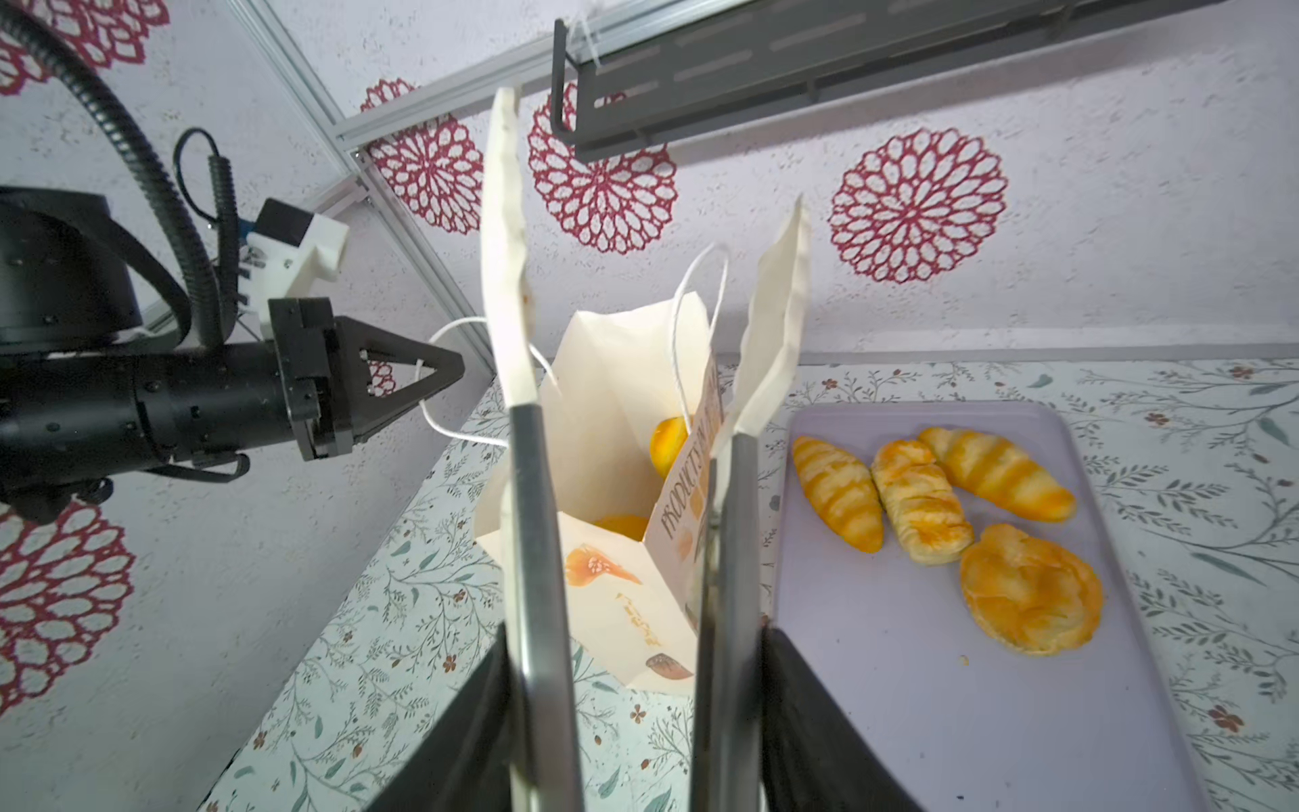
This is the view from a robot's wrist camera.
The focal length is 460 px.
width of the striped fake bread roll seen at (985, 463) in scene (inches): 2.2
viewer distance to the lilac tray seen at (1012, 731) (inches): 13.0
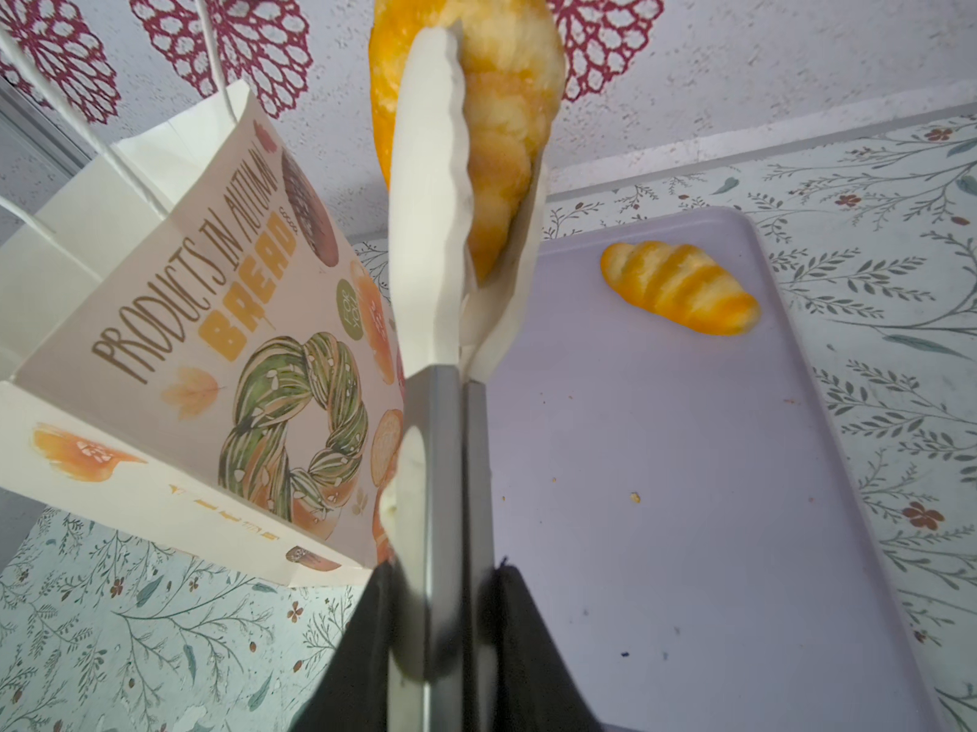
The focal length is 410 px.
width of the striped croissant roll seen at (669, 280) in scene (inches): 2.3
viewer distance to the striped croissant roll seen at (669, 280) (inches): 12.9
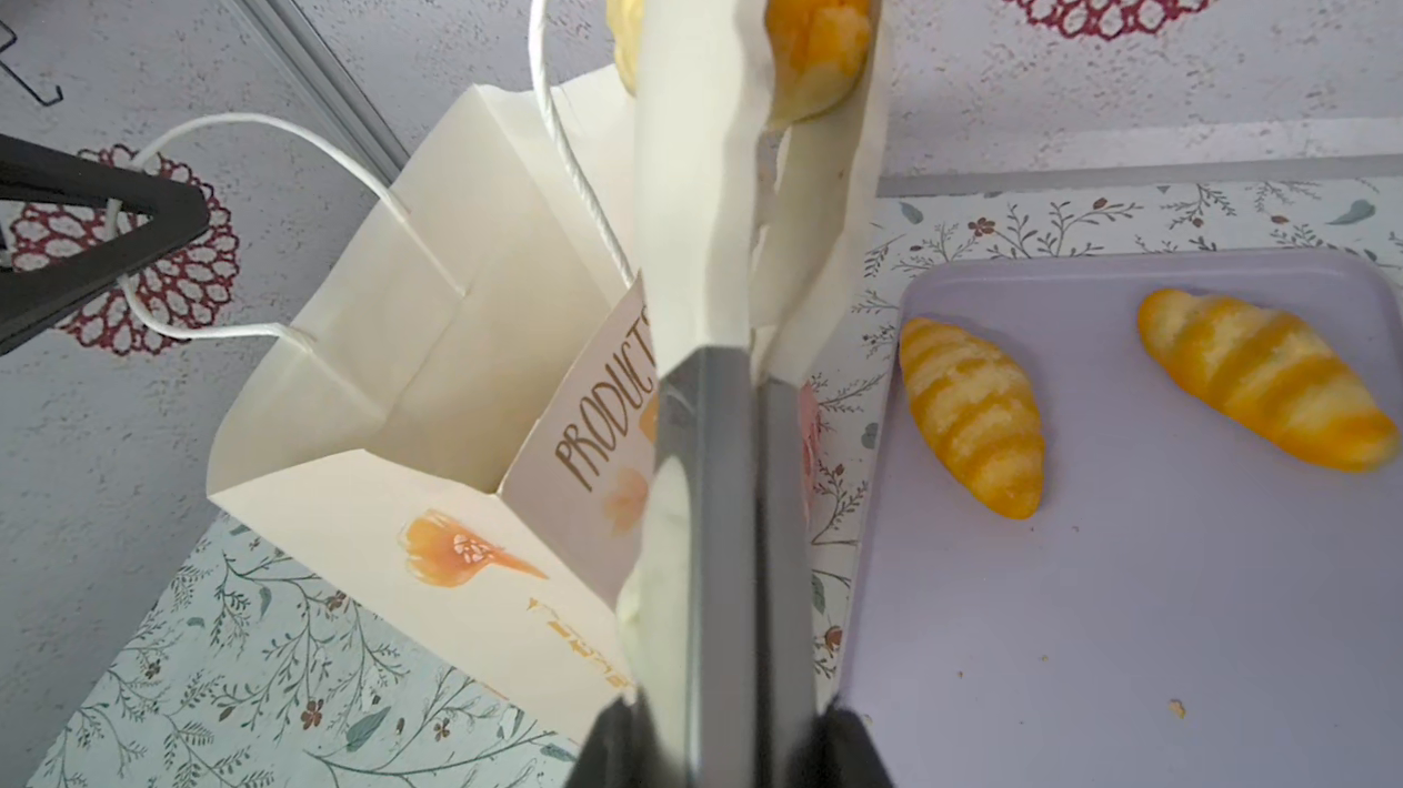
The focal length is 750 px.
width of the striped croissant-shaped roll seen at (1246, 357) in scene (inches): 2.3
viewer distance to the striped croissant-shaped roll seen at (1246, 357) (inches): 15.1
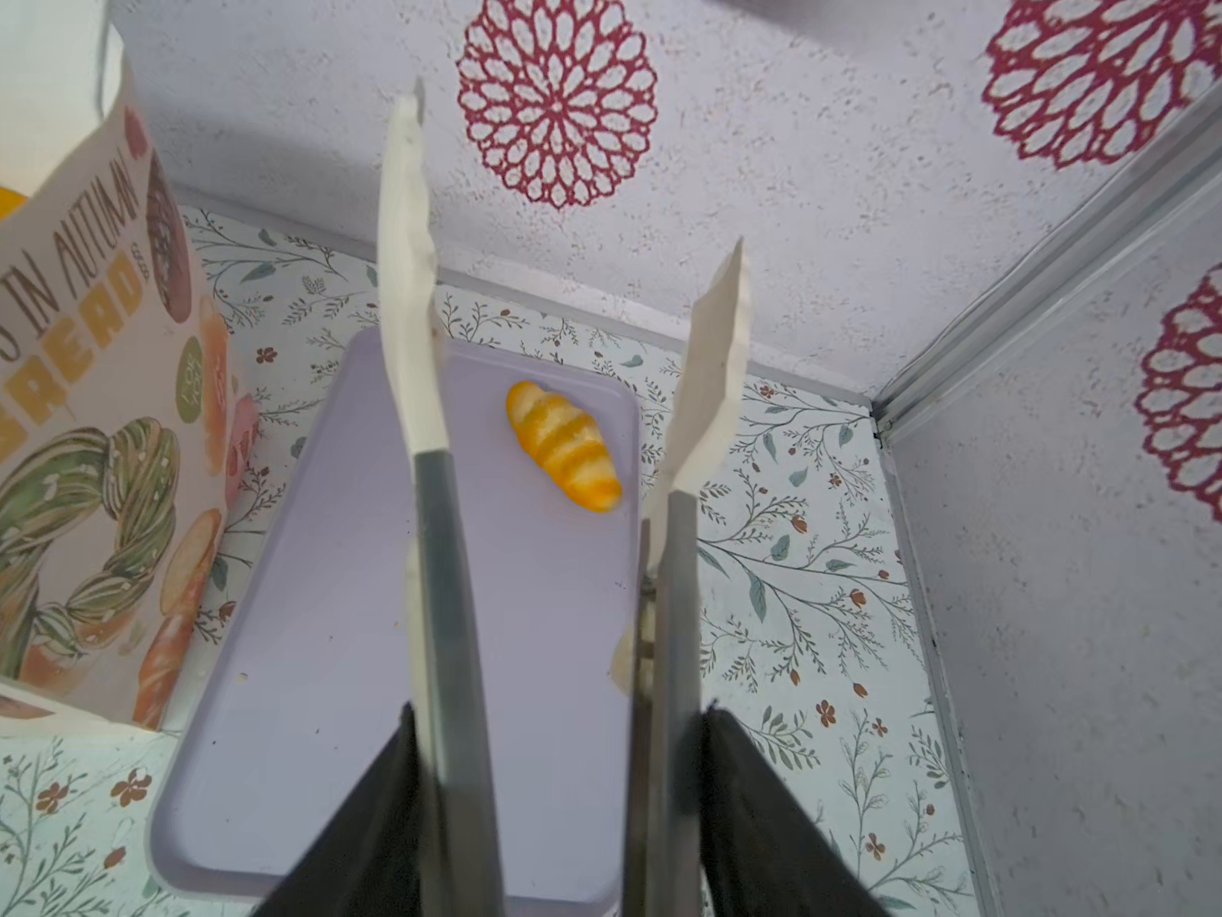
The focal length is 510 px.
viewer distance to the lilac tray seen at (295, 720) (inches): 12.3
